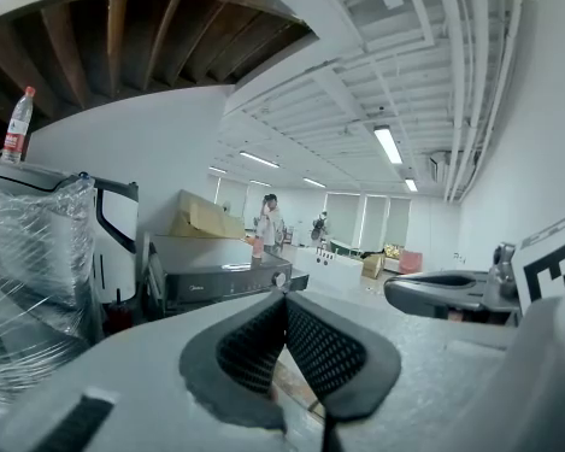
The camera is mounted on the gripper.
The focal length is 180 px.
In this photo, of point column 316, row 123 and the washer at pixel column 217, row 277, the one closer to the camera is the washer at pixel column 217, row 277.
